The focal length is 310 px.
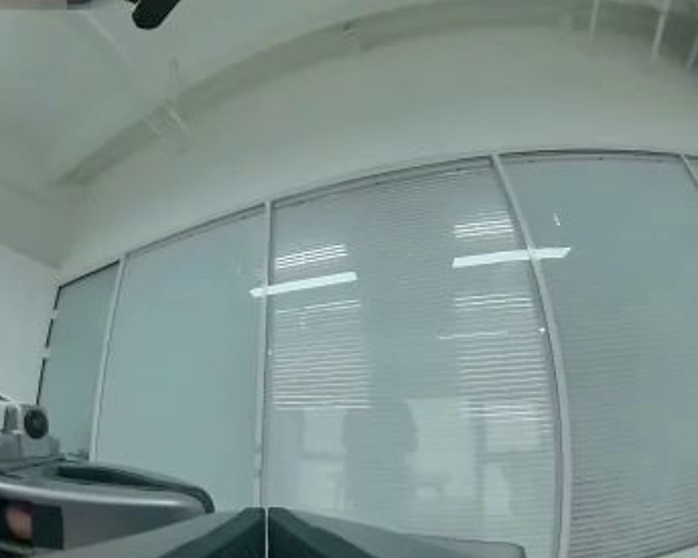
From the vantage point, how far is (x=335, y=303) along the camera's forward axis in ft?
4.202

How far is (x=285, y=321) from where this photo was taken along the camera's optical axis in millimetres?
1288

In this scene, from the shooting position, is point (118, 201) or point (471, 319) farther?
point (118, 201)

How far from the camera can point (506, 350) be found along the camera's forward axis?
1077 mm

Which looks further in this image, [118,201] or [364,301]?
[118,201]

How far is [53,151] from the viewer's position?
188.0 cm

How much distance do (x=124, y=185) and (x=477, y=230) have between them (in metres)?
2.513

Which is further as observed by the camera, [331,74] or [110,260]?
[331,74]

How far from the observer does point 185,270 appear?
5.078ft

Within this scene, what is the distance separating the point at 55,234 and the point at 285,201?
2.201 metres

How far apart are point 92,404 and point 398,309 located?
178.7 centimetres

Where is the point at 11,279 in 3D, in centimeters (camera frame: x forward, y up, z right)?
(150.0, 18.2, -250.2)

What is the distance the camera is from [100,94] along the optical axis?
5.632ft

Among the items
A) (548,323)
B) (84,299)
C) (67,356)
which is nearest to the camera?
(548,323)

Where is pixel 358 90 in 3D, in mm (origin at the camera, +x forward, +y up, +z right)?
(1862, 1148, 97)

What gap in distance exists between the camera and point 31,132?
1.689m

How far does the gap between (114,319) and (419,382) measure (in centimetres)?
174.7

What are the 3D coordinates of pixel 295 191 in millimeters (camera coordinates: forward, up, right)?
(1582, 449, -259)

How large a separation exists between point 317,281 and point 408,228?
1.473 feet

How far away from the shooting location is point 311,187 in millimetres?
1565

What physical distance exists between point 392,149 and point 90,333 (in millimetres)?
2129

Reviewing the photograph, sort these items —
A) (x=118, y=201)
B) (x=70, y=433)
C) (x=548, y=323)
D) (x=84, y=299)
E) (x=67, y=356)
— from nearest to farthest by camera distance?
(x=548, y=323) < (x=70, y=433) < (x=67, y=356) < (x=84, y=299) < (x=118, y=201)

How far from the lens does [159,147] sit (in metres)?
2.214
